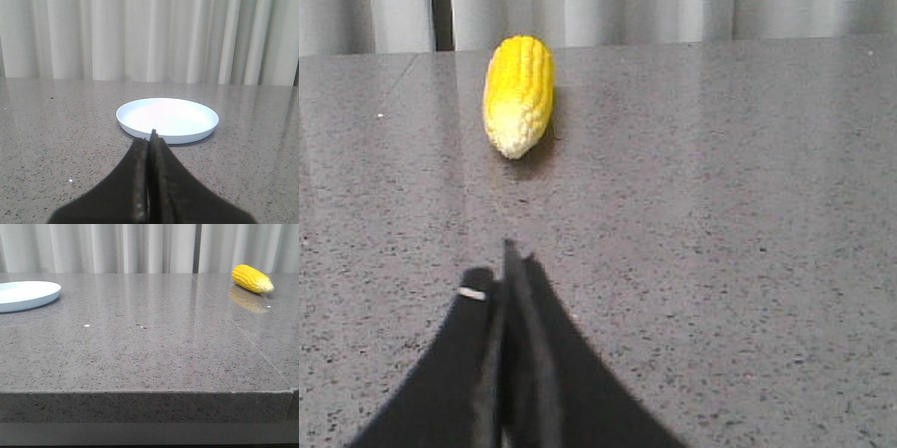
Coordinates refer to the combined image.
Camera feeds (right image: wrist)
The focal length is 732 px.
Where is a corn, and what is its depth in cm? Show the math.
Pixel: (518, 96)
Opposite edges: (484, 97), (554, 97)
Apparent size = 554 - 484 = 70 px
Actual size: about 4.8 cm
Depth = focal length * actual size / apparent size = 732 * 4.8 / 70 = 50.2 cm
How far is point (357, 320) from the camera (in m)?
0.308
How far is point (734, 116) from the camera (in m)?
0.517
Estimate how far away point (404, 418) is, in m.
0.073
